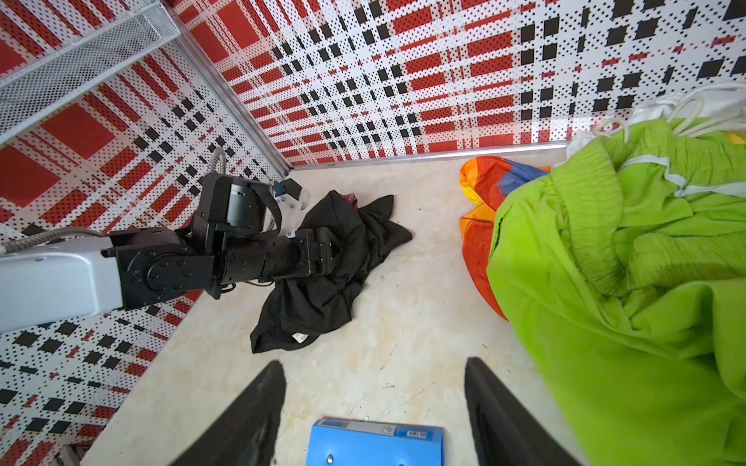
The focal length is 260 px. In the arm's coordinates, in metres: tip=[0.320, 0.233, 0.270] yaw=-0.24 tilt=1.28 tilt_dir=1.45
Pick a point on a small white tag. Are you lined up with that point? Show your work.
Small white tag: at (298, 337)
Where the gripper would land if it went straight down: (470, 458)
Offset right in the picture: about -0.221 m
Offset up in the picture: about 0.145 m
Picture right, in the arm's axes = (cos(yaw), sin(yaw)) = (cos(-0.24), sin(-0.24)) = (0.971, -0.238)
Picture up, in the arm's axes = (-sin(yaw), cos(yaw)) = (0.238, 0.971)
Move = offset right * picture right + offset up * picture up = -0.221 * (0.971, -0.238) + 0.145 * (0.238, 0.971) = (-0.180, 0.193) m
New position = tip + move = (0.320, 0.233) + (-0.180, 0.193) = (0.140, 0.426) m
Length of the move = sqrt((-0.180)^2 + 0.193^2) = 0.264 m
Lined up (within 0.02 m)? 0.264 >= 0.02, so no
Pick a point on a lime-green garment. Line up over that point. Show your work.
Lime-green garment: at (626, 302)
Where the gripper would land if it went straight down: (470, 458)
Offset right in the picture: about 0.150 m
Offset up in the picture: about 0.069 m
Picture right, in the arm's axes = (cos(yaw), sin(yaw)) = (cos(-0.24), sin(-0.24)) = (0.971, -0.238)
Picture up, in the arm's axes = (-sin(yaw), cos(yaw)) = (0.238, 0.971)
Move = offset right * picture right + offset up * picture up = 0.150 * (0.971, -0.238) + 0.069 * (0.238, 0.971) = (0.162, 0.031) m
New position = tip + move = (0.320, 0.233) + (0.162, 0.031) = (0.482, 0.264) m
Length of the move = sqrt(0.162^2 + 0.031^2) = 0.165 m
Already lined up (within 0.02 m)? 0.165 >= 0.02, so no
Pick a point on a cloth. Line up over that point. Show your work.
Cloth: at (323, 305)
Where the gripper would land if it went straight down: (470, 458)
Offset right in the picture: about -0.167 m
Offset up in the picture: about 0.171 m
Picture right, in the arm's axes = (cos(yaw), sin(yaw)) = (cos(-0.24), sin(-0.24)) = (0.971, -0.238)
Picture up, in the arm's axes = (-sin(yaw), cos(yaw)) = (0.238, 0.971)
Move = offset right * picture right + offset up * picture up = -0.167 * (0.971, -0.238) + 0.171 * (0.238, 0.971) = (-0.121, 0.206) m
New position = tip + move = (0.320, 0.233) + (-0.121, 0.206) = (0.199, 0.439) m
Length of the move = sqrt((-0.121)^2 + 0.206^2) = 0.239 m
Already lined up (within 0.02 m)? 0.239 >= 0.02, so no
